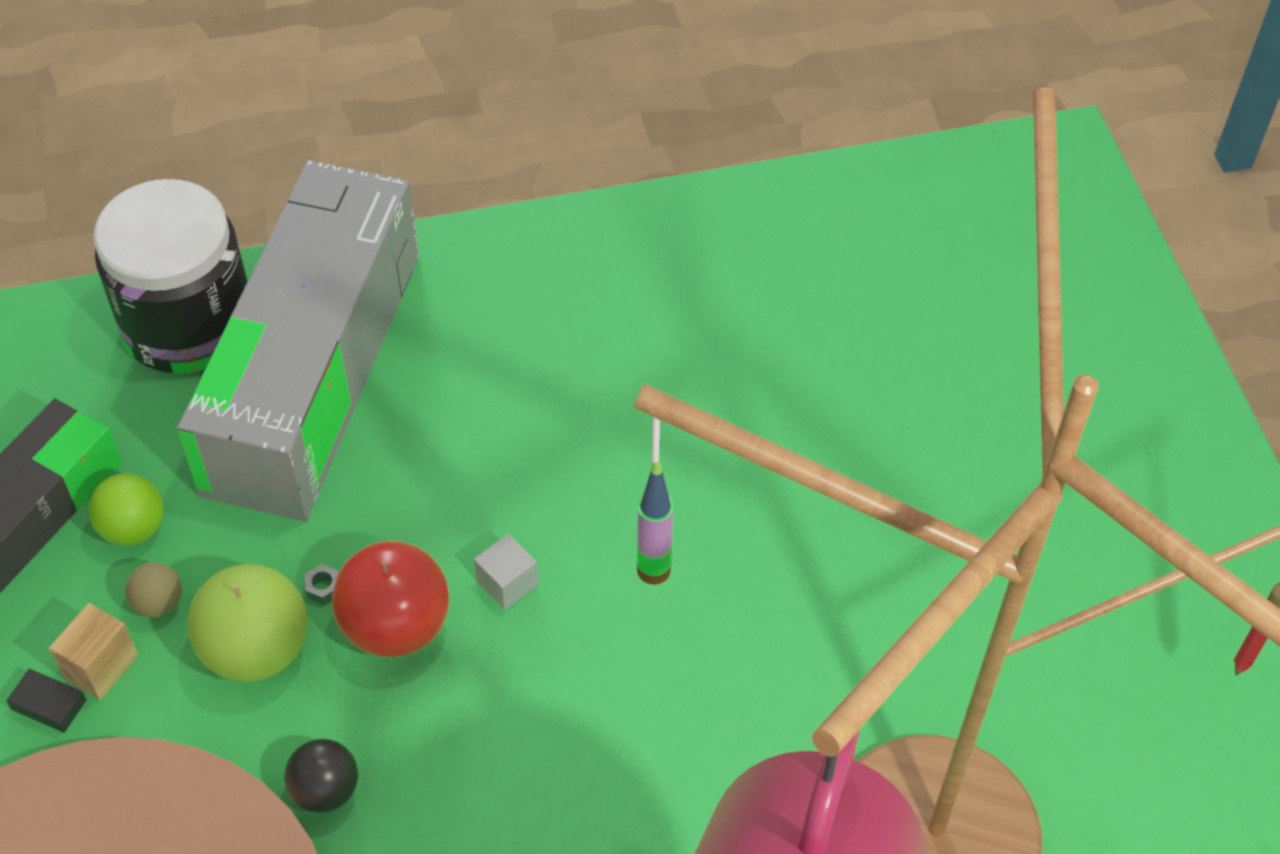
> Work out which of the mug near (783, 820) and the block near (94, 651) is closer to the camera.
mug
> How far is the ball near (126, 509) from where the picture was taken? Give it in cm. Leave out the unit.
111.5
> Estimate the distance between the camera and the spot at pixel (242, 237). Give it in cm. Leave out the unit.
237.7
> Looking at this photo, what's the depth of the spot at pixel (444, 381)? Give it in cm. Leave out the unit.
121.8
> How far does the camera sit from the nut near (316, 578)? Give it in cm. Leave out the unit.
112.8
> Tell me the distance between the camera and the spot at pixel (271, 273). Give it in cm. Leave out the unit.
117.0
